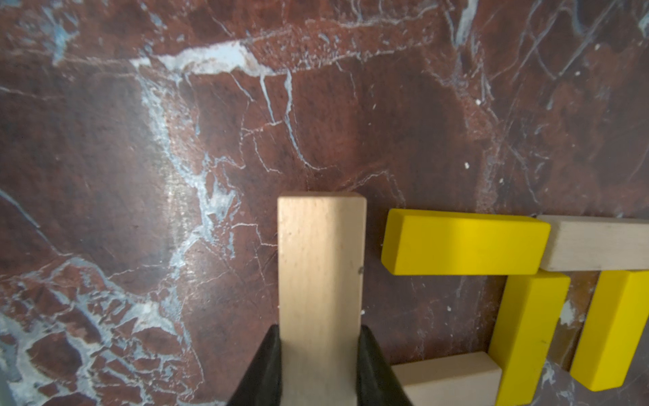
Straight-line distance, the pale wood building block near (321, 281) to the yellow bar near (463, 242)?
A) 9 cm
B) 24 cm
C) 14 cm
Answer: A
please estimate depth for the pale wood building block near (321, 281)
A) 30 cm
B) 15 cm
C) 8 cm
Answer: C
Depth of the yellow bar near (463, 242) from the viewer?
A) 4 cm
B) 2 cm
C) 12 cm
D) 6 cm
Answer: C
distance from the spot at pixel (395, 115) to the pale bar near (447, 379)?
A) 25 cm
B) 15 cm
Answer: B
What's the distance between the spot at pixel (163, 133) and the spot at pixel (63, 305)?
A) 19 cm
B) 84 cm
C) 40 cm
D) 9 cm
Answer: D
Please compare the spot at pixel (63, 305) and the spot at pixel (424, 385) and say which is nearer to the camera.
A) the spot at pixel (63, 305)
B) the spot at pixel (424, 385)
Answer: A
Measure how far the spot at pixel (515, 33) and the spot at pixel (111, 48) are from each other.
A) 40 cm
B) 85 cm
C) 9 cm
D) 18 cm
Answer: D
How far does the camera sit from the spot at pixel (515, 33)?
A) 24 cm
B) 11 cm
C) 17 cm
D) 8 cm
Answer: B
